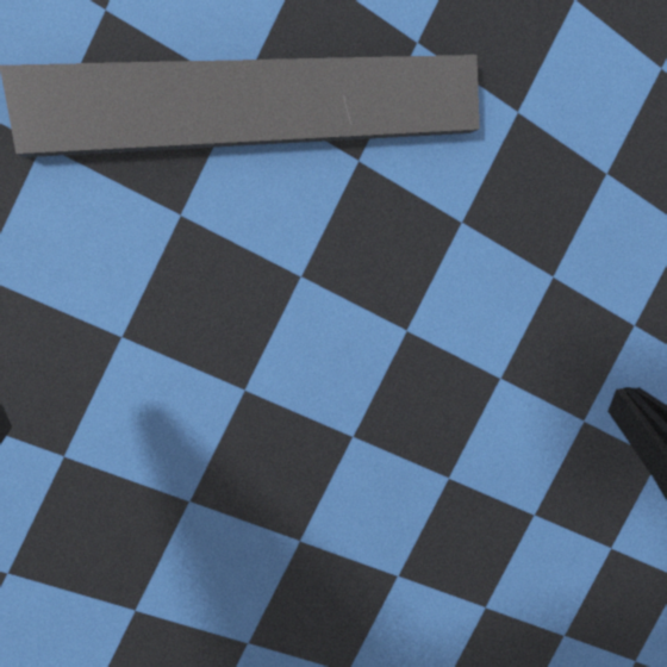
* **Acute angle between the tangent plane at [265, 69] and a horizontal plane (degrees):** 0
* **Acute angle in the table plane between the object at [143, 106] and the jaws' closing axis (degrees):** 4
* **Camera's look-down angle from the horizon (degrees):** 74
